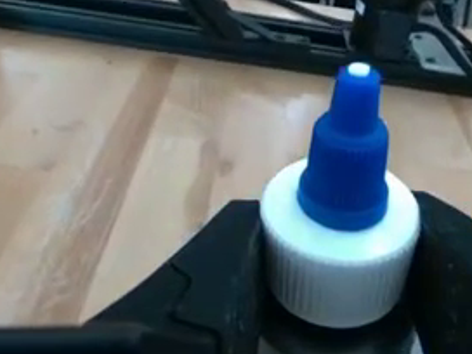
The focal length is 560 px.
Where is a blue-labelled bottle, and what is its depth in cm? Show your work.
Location: (339, 207)
Edge pixels: (266, 242), (413, 249)
Size in pixels = √((413 - 266)² + (249 - 242)²) = 147 px
Physical size ≈ 2.3 cm
Distance from the camera = focal length × physical size / size in pixels = 560 × 2.3 / 147 = 8.8 cm
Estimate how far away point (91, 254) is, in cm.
27.7
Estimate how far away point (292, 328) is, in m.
0.092
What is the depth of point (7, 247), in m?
0.272
